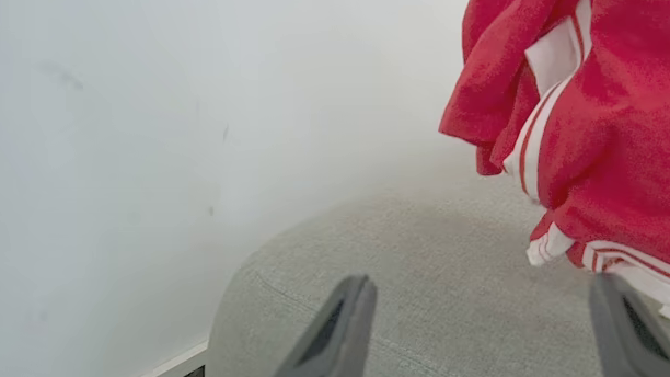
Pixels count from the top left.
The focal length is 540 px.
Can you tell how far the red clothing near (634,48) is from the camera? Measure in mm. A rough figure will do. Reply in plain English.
Its depth is about 250 mm.
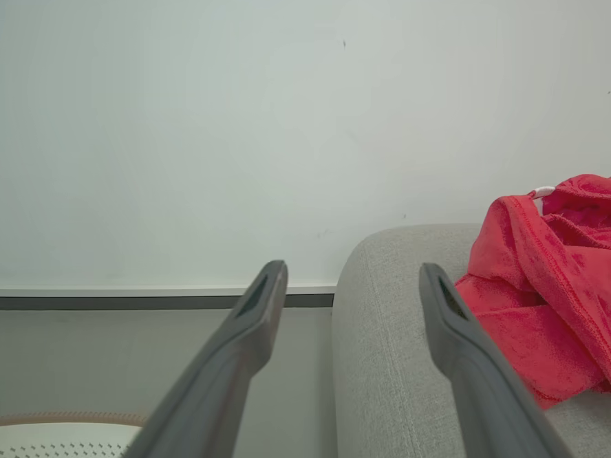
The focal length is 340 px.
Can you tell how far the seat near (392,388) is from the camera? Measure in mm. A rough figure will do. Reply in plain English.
Its depth is about 268 mm.
